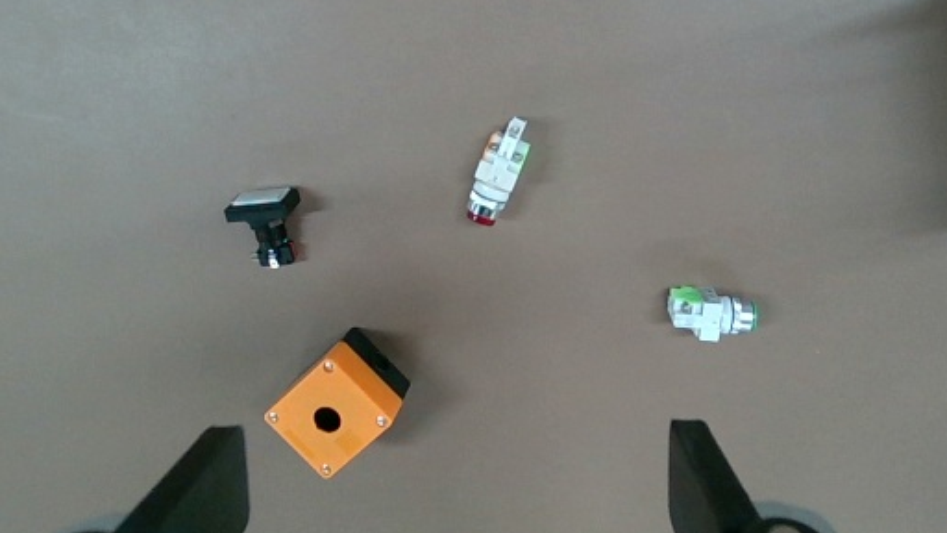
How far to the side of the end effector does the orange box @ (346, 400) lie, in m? 0.113 meters to the left, roughly.
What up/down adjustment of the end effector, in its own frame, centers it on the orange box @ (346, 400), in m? It's 0.147 meters down.
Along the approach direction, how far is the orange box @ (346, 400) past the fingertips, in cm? Roughly 36.9 centimeters ahead of the tips.
